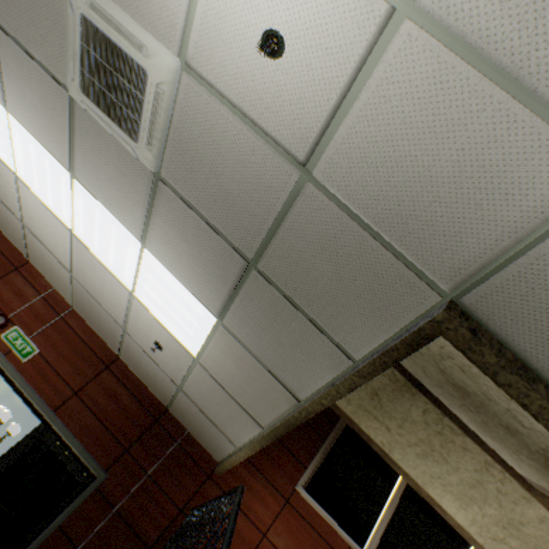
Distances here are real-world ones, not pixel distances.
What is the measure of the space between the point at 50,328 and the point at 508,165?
6357 millimetres

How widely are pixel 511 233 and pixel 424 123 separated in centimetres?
60

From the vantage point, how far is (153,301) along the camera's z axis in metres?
4.74

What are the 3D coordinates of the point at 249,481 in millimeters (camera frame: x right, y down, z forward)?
(-334, 2725, 6452)

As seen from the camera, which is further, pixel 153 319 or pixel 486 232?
pixel 153 319

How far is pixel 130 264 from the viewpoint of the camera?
4.58 meters

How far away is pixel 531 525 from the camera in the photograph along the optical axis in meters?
5.93

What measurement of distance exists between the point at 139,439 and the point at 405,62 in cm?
586

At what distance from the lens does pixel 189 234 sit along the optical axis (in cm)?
356

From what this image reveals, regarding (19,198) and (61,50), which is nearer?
(61,50)

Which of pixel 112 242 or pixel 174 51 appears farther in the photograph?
pixel 112 242

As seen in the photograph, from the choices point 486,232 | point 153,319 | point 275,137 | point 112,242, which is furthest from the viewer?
point 153,319

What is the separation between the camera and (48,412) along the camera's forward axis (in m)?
6.01

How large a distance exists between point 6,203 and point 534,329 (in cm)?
627

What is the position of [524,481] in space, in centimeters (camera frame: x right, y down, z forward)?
(292, 237, 554)

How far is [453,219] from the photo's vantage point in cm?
204

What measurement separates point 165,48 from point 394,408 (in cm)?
538

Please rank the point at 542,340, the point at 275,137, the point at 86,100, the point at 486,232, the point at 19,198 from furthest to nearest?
the point at 19,198, the point at 86,100, the point at 275,137, the point at 542,340, the point at 486,232

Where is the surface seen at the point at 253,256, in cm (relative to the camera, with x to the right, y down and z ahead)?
(-15, -15, 319)

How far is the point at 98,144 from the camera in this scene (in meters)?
3.65

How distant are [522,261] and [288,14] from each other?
1521 millimetres

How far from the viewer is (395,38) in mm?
1714

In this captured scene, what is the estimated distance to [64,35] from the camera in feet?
10.1
